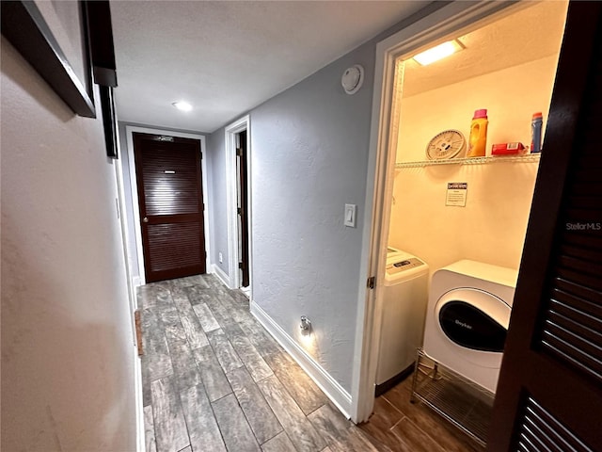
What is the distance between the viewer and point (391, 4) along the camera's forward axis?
100cm

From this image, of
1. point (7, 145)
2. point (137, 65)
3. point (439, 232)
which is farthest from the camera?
point (439, 232)

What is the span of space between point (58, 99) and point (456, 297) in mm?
1785

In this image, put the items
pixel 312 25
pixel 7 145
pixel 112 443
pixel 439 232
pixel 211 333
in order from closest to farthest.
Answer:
pixel 7 145
pixel 112 443
pixel 312 25
pixel 439 232
pixel 211 333

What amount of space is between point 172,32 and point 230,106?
114 centimetres

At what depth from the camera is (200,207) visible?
367 cm

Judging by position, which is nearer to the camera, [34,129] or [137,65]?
[34,129]

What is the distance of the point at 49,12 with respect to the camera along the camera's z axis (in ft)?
1.32

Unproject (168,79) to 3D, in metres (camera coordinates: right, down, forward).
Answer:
(-0.93, -1.03, 1.74)

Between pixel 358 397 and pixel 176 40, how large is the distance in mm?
2237

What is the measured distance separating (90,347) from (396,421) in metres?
1.77

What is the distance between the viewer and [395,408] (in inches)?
65.6

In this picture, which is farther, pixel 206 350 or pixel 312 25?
pixel 206 350

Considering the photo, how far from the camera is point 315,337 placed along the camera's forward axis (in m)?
1.84

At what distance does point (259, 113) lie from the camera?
2279mm

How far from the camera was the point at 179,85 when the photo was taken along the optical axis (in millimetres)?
1837

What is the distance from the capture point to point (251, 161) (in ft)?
8.16

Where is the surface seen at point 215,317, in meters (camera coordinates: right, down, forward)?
(-0.91, 0.98, 2.66)

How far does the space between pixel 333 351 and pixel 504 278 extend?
1116mm

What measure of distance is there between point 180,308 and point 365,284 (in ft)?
7.65

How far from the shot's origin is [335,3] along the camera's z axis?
3.27 ft

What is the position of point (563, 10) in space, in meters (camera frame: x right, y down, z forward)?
(1.11, -0.91, 1.05)

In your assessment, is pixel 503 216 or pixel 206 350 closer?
pixel 503 216
